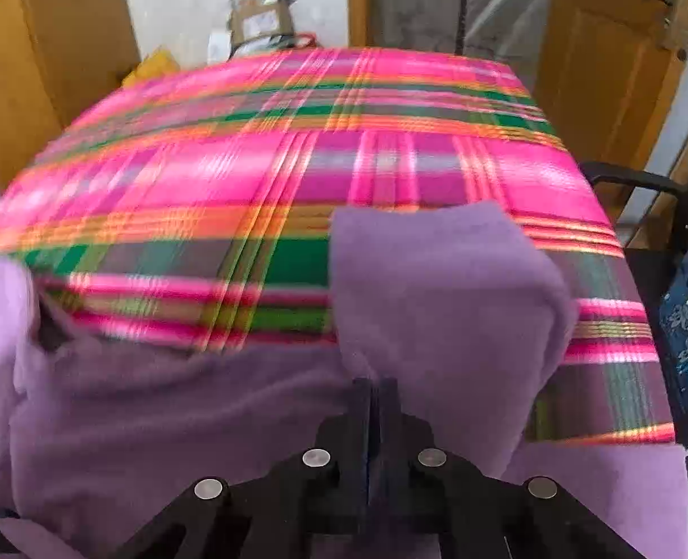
Operator: closer one? the surface at (x=429, y=322) / the surface at (x=340, y=43)
Robot: surface at (x=429, y=322)
Operator: Say which is nearer to the lens: the surface at (x=548, y=489) or the pink plaid tablecloth at pixel (x=277, y=173).
Robot: surface at (x=548, y=489)
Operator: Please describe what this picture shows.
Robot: A black two-fingered gripper is positioned over a soft purple fabric item lying on a surface covered with a brightly coloured plaid cloth.
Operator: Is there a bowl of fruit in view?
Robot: No
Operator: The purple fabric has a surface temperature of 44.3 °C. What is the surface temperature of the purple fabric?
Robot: 44.3 °C
Operator: Determine whether the surface at (x=363, y=70) is positioned farther from the camera than the surface at (x=107, y=428).
Robot: Yes.
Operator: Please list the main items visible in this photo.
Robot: Plaid cloth, purple fabric, black gripper, chair armrest, wooden door
Operator: Which of the two, the surface at (x=612, y=355) or the surface at (x=536, y=84), is further from the camera?
Robot: surface at (x=536, y=84)
